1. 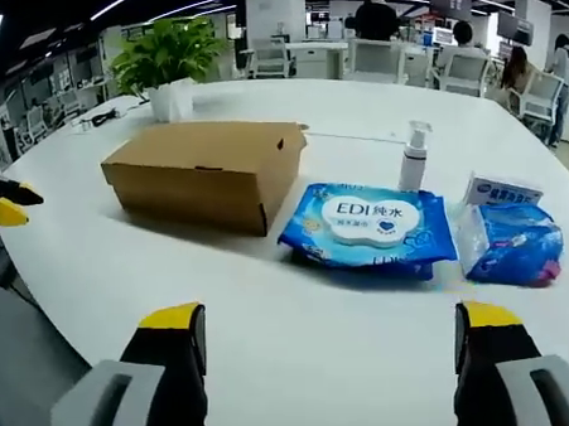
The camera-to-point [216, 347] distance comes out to 22.4 cm.
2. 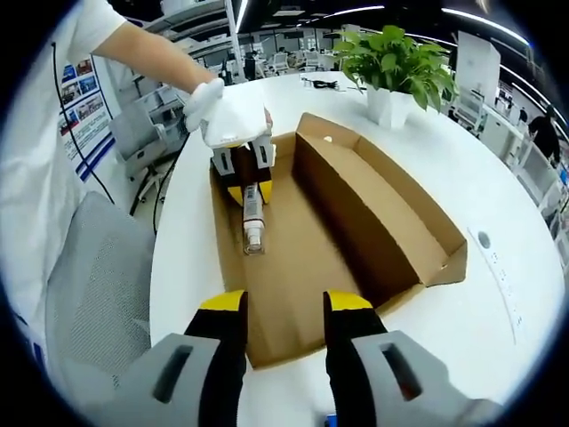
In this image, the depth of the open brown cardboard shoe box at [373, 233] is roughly 18.5 cm.
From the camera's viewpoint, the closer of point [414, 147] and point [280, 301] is point [280, 301].
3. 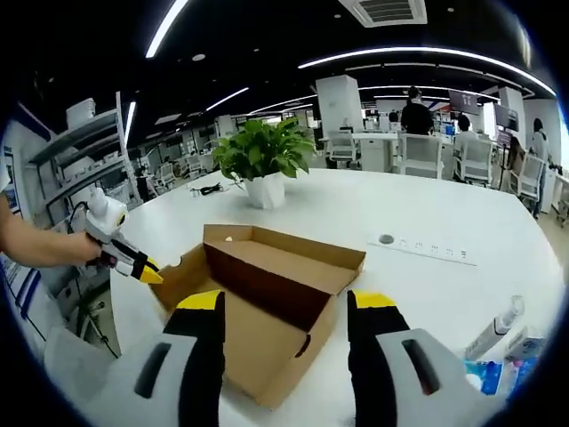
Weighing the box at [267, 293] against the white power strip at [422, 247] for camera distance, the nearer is the box.
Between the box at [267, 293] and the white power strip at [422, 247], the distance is 35.6 cm.
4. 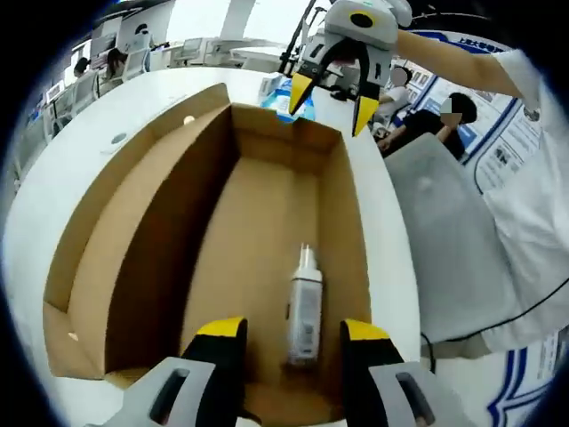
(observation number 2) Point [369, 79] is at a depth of 39.6 cm.
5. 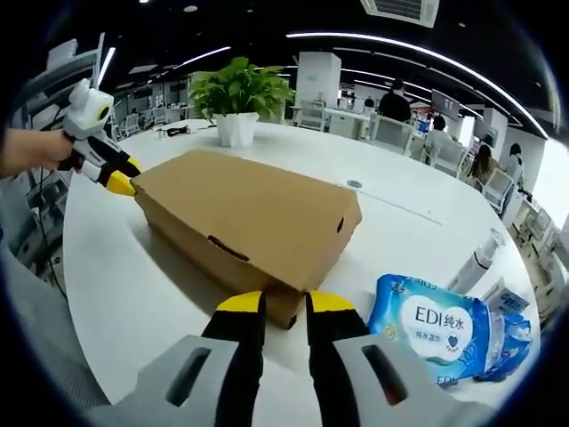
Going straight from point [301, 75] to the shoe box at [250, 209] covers 585.0 cm.
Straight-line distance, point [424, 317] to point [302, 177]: 21.1 cm.
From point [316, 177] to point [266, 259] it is 36.7 cm.
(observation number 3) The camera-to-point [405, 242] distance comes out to 37.8 cm.
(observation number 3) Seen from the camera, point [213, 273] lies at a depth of 38.0 cm.
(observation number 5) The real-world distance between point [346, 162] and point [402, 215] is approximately 29.5 cm.
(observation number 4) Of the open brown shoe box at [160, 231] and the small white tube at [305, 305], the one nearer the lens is the open brown shoe box.
